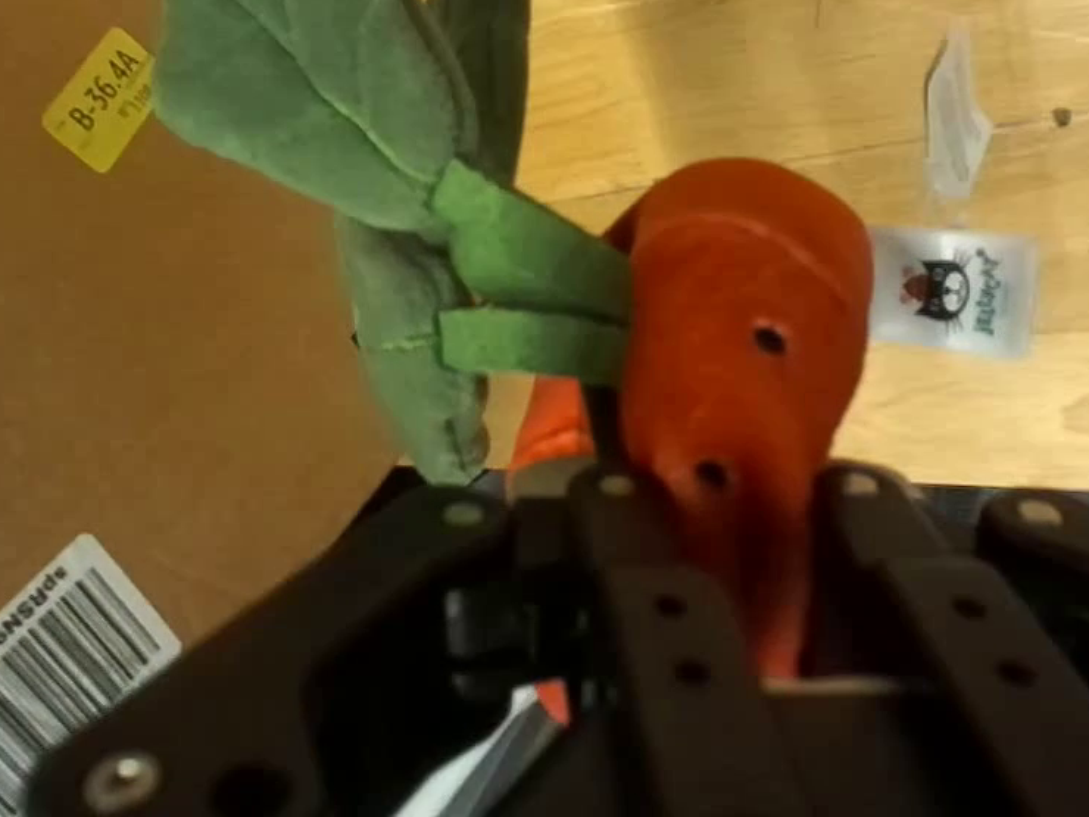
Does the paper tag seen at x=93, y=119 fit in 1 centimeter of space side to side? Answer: no
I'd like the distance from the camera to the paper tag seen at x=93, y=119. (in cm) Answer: 34.9 centimeters
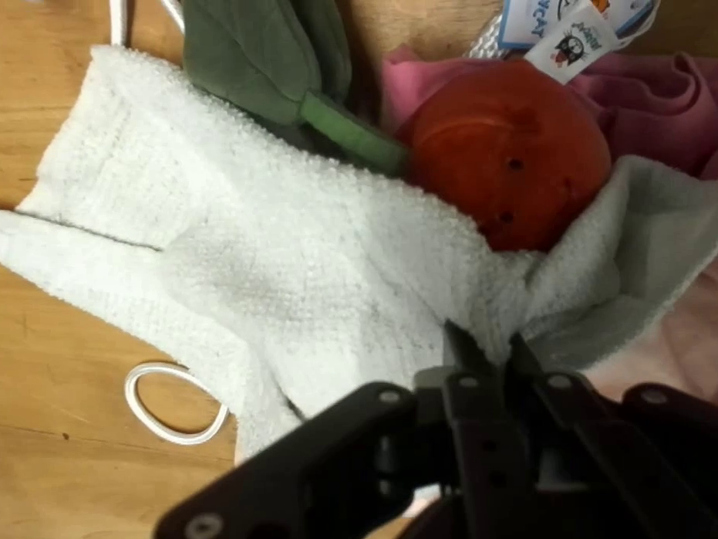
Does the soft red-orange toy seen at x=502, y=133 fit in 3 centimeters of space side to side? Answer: no
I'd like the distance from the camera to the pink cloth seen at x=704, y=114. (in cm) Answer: 18.6 centimeters
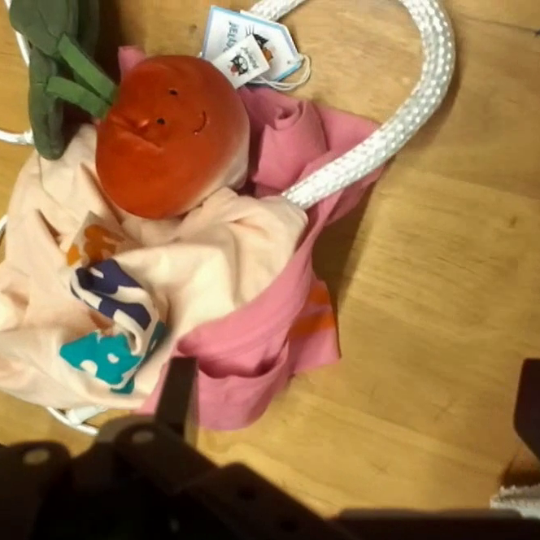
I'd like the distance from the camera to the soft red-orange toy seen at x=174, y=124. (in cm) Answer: 27.0 centimeters
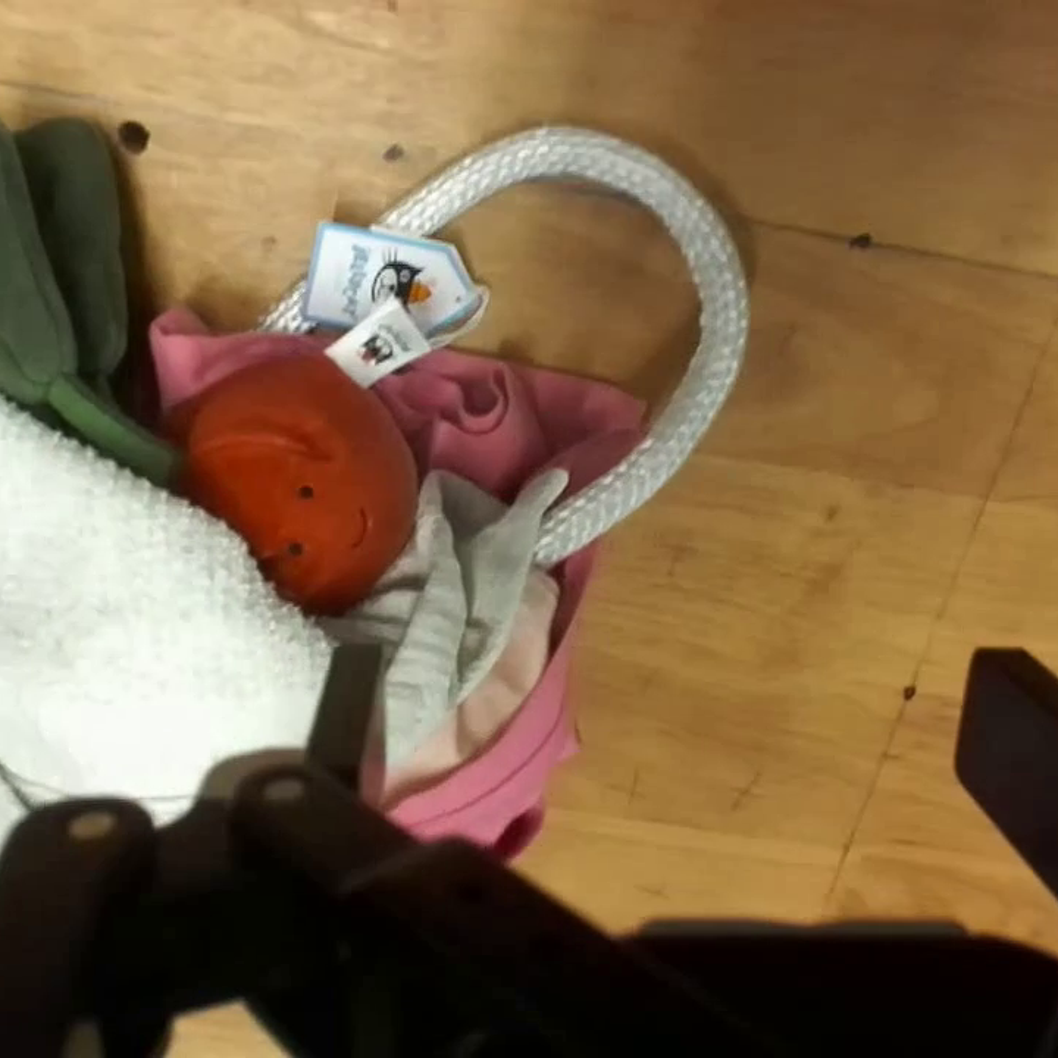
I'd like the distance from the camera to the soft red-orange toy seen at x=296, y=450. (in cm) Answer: 27.7 centimeters
